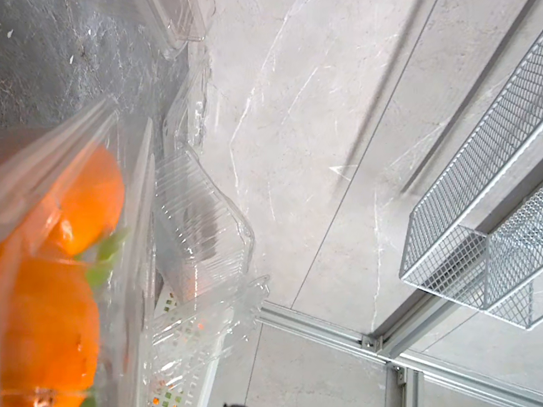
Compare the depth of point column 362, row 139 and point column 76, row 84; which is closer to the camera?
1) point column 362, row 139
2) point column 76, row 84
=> 2
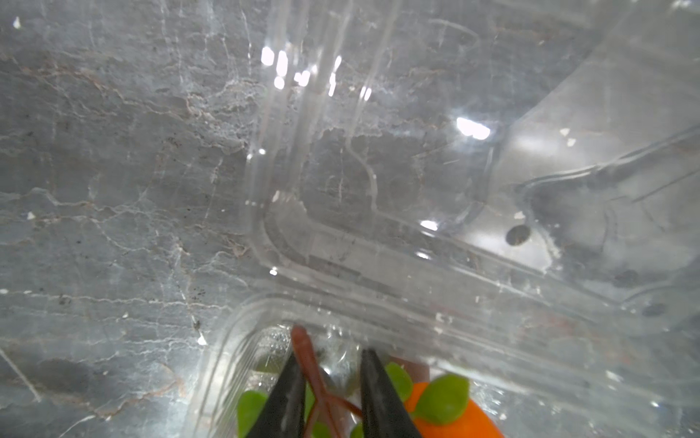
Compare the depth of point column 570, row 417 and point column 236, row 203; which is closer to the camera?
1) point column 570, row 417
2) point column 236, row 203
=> 2
